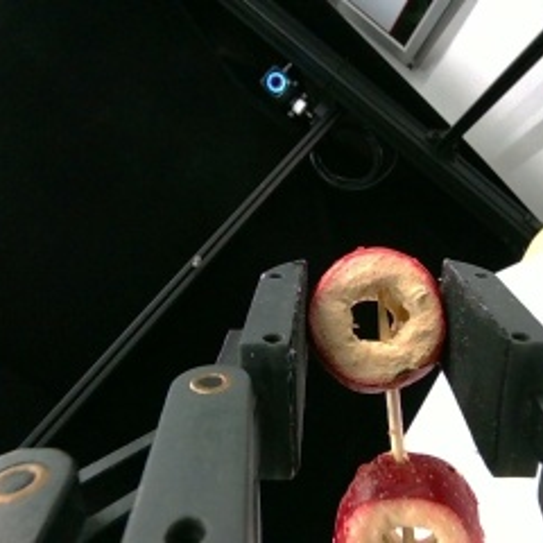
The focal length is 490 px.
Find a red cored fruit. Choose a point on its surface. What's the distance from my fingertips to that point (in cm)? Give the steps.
Where the fingertips would meet: pixel (370, 299), depth ≈ 11.2 cm
Red cored fruit: pixel (376, 274), depth ≈ 10.6 cm
Forward = object depth − fingertip depth = 10.6 − 11.2 = -0.6 cm
Right of the fingertips ≈ 0.1 cm
Down from the fingertips ≈ -0.6 cm
Straight-line distance = √(forward² + right² + down²) = √((-0.6)² + 0.1² + (-0.6)²) = 0.9 cm
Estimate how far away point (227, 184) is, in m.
1.344
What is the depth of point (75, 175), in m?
1.213
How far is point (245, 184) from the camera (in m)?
1.362
